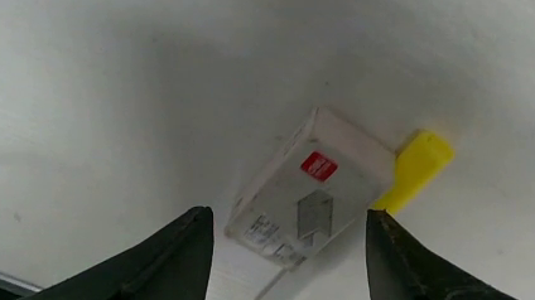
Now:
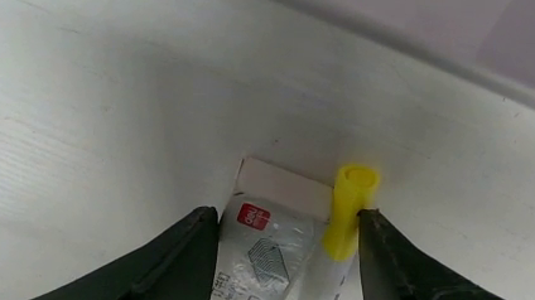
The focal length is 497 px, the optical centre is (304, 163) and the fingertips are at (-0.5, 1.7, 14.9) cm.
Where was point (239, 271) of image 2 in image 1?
[280, 219]
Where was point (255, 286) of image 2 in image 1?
[292, 236]
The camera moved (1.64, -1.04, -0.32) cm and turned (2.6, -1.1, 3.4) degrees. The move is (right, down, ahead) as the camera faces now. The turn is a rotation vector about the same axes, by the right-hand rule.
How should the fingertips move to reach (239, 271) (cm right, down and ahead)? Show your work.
Same point in image 1: (280, 219)
Lens distortion: small
Corrected for the turn = (280, 219) rotated by (-2.6, 1.1, -3.4) degrees = (293, 243)
Parallax in x = 293 - 239 = 54 px
Pixels from centre = 293 - 304 = -11 px
Depth = (focal length · move right - pixels from centre · move ahead) / parallax = (497 · 1.64 - (-11) · (-0.32)) / 54 = (815.08 - 3.52) / 54 = 811.56 / 54 = 15.0 cm
Right of the camera = (x - centre x) · depth / focal length = (239 - 304) · 15.0 / 497 = -2.0 cm
Down from the camera = (y - centre y) · depth / focal length = (271 - 163) · 15.0 / 497 = 3.3 cm
From the fingertips = (right, down, depth) - fingertips = (-2.0, 3.3, 15.0) - (-0.5, 1.7, 14.9) = (-1.5, 1.6, 0.1) cm
Would closing now pinch that exact spot? maybe
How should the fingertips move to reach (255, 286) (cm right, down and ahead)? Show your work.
Same point in image 1: (292, 236)
Lens distortion: small
Corrected for the turn = (292, 236) rotated by (-2.6, 1.1, -3.4) degrees = (307, 259)
Parallax in x = 307 - 255 = 52 px
Pixels from centre = 307 - 304 = 3 px
Depth = (focal length · move right - pixels from centre · move ahead) / parallax = (497 · 1.64 - 3 · (-0.32)) / 52 = (815.08 - (-0.96)) / 52 = 816.04 / 52 = 15.7 cm
Right of the camera = (x - centre x) · depth / focal length = (255 - 304) · 15.7 / 497 = -1.5 cm
Down from the camera = (y - centre y) · depth / focal length = (286 - 163) · 15.7 / 497 = 3.9 cm
From the fingertips = (right, down, depth) - fingertips = (-1.5, 3.9, 15.7) - (-0.5, 1.7, 14.9) = (-1.0, 2.2, 0.8) cm
Would closing now pinch that exact spot? no
